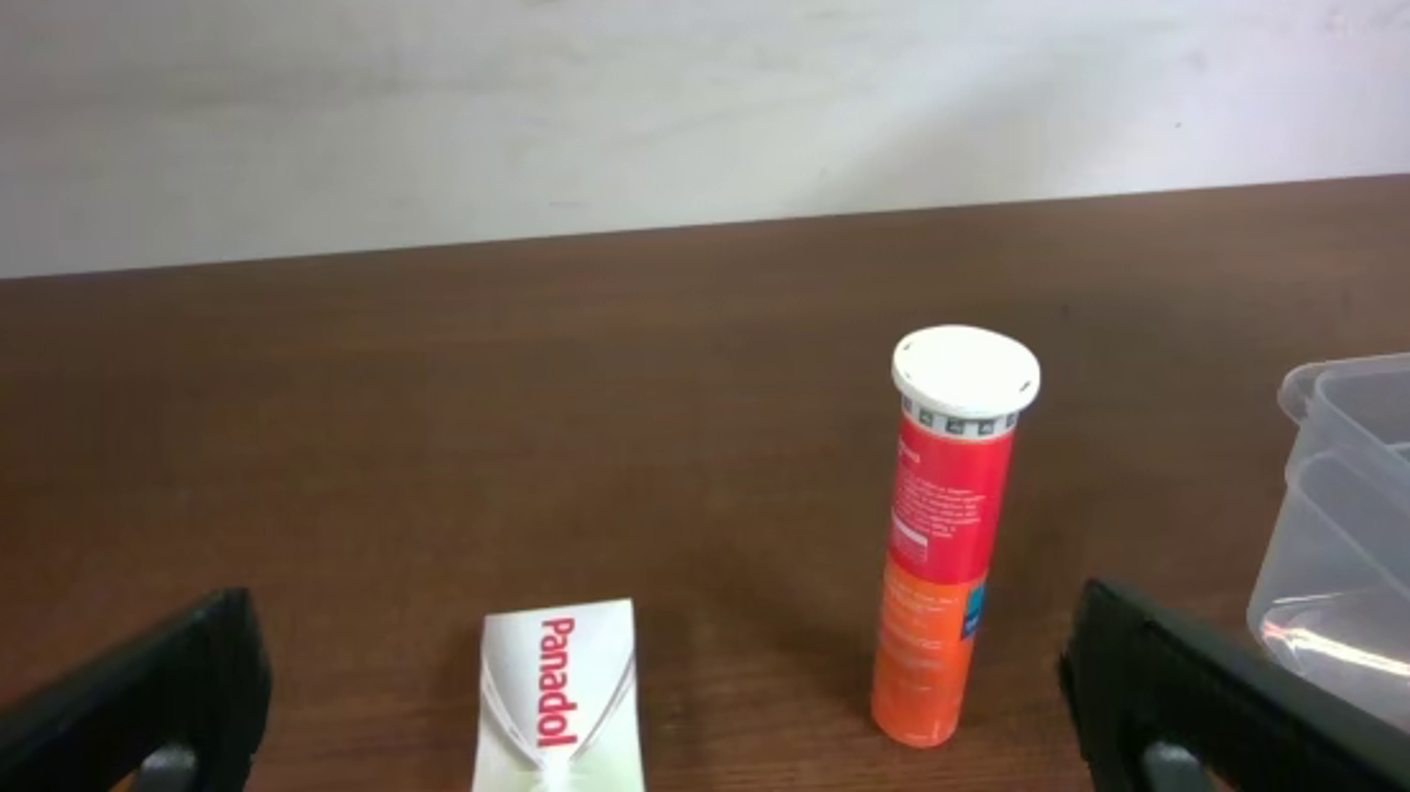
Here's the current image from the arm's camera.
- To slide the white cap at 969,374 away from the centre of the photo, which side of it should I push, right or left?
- Left
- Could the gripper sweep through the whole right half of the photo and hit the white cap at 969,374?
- Yes
